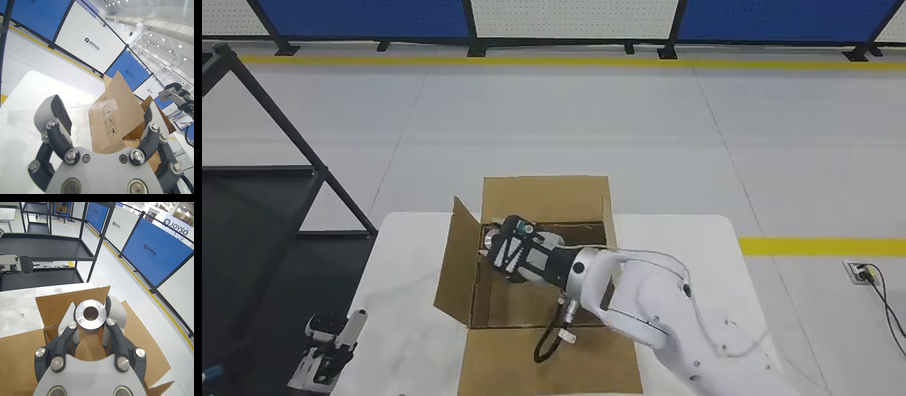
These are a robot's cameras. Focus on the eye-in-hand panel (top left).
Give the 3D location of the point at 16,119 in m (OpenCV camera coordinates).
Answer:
(-0.252, 0.070, 0.283)

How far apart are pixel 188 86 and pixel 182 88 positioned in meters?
7.192

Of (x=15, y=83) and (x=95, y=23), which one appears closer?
(x=15, y=83)

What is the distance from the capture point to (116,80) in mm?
327

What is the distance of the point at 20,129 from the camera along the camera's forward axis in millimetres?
271

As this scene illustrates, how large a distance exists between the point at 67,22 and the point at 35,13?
1.956ft

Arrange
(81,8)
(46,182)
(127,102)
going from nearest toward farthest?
(46,182) → (127,102) → (81,8)

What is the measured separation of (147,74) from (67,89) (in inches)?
125.64

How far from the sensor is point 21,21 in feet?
5.378

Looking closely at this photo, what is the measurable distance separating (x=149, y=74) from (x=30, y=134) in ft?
11.395

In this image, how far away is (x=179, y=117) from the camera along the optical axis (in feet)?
16.426

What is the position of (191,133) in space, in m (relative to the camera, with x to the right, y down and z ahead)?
(5.679, 2.230, 4.433)

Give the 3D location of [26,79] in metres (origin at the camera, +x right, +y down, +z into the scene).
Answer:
(-0.311, -0.077, 0.397)

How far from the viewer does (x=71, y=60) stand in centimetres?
225.5

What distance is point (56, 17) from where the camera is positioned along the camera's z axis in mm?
1689

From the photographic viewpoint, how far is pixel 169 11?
4362mm

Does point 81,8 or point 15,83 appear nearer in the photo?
point 15,83

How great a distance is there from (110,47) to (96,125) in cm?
236.7

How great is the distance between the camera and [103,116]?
34.6 centimetres

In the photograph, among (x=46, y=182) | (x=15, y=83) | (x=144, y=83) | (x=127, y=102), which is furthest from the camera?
(x=144, y=83)

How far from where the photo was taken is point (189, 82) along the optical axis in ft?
15.770

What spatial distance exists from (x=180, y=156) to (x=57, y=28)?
4347 mm
